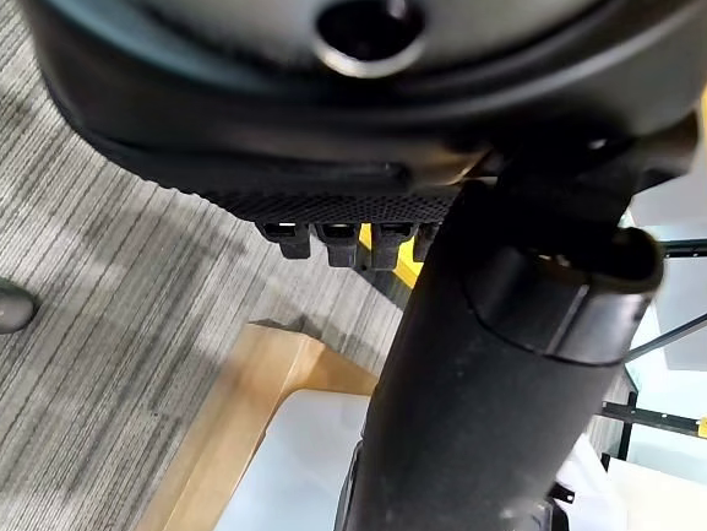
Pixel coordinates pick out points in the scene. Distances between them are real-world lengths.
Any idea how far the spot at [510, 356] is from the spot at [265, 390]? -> 44.8 centimeters
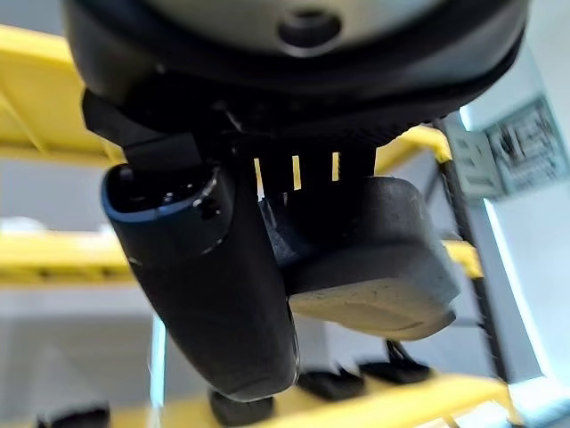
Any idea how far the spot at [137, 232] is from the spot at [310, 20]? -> 5.3 centimeters
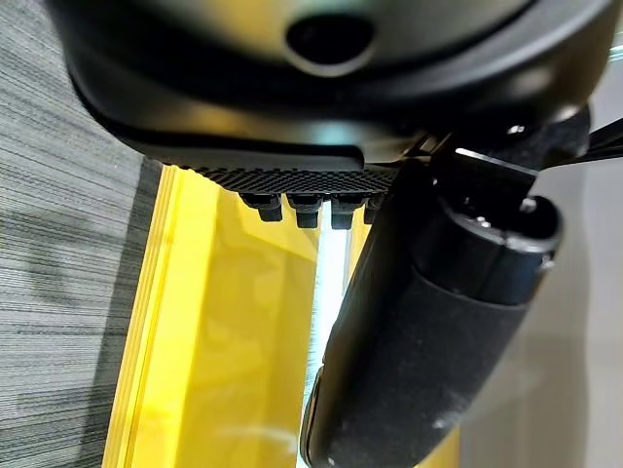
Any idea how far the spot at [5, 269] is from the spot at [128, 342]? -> 24.2 centimeters
